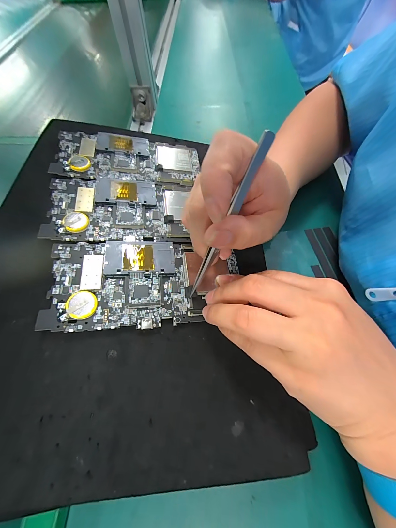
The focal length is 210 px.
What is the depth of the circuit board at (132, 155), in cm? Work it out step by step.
Edge pixels: (55, 154), (199, 165)
Physical span: about 16.4 cm
Span in pixels = sqrt((199 - 55)^2 + (165 - 154)^2) = 144 px
Distance = focal length * physical span / span in pixels = 210 * 16.4 / 144 = 23.9 cm
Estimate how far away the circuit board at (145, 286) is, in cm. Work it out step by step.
Edge pixels: (53, 279), (237, 270)
Physical span: about 15.3 cm
Span in pixels = sqrt((237 - 53)^2 + (279 - 270)^2) = 184 px
Distance = focal length * physical span / span in pixels = 210 * 15.3 / 184 = 17.5 cm
